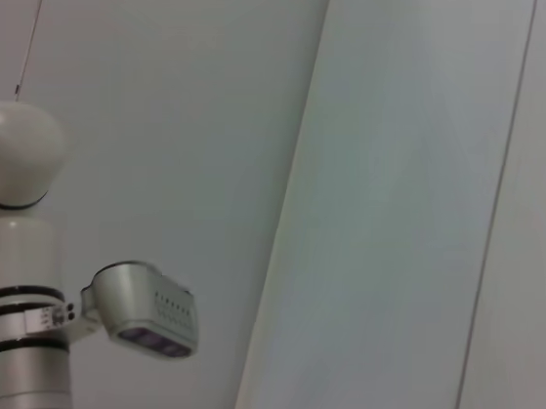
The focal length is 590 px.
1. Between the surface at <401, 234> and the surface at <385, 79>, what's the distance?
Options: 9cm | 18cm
18cm
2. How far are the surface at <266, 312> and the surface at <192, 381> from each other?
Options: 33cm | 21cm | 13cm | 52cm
13cm
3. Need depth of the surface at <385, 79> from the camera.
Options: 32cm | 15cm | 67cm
67cm
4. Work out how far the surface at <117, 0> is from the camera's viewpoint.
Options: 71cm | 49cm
71cm
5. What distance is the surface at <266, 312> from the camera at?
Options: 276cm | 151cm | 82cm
82cm
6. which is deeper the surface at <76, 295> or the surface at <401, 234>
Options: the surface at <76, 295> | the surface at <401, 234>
the surface at <76, 295>
